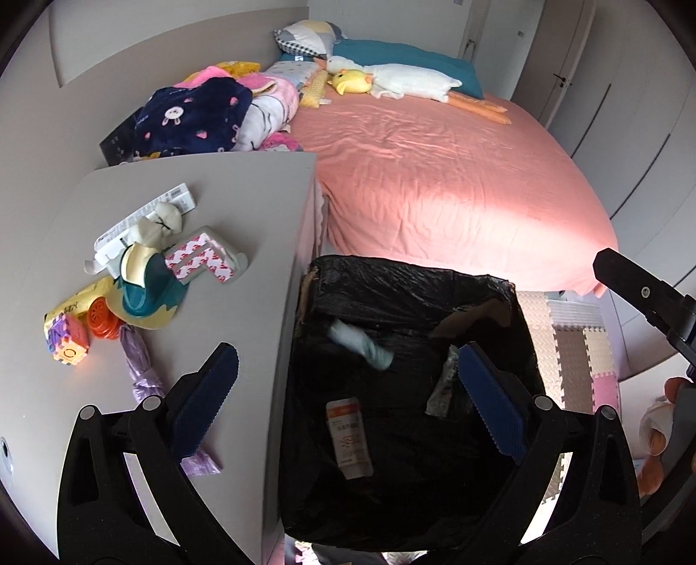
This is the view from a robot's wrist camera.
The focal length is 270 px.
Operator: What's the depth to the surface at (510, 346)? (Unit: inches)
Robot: The distance from the camera to the surface at (510, 346) is 13.3 inches.
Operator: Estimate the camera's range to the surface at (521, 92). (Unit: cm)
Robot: The surface at (521, 92) has a depth from the camera of 202.3 centimeters.
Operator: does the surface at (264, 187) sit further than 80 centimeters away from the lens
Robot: No.
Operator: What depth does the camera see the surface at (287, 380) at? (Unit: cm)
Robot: The surface at (287, 380) lies at roughly 27.6 centimeters from the camera.
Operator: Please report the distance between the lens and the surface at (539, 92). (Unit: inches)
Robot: The estimated depth of the surface at (539, 92) from the camera is 66.6 inches.
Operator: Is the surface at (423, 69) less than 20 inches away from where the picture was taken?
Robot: No.
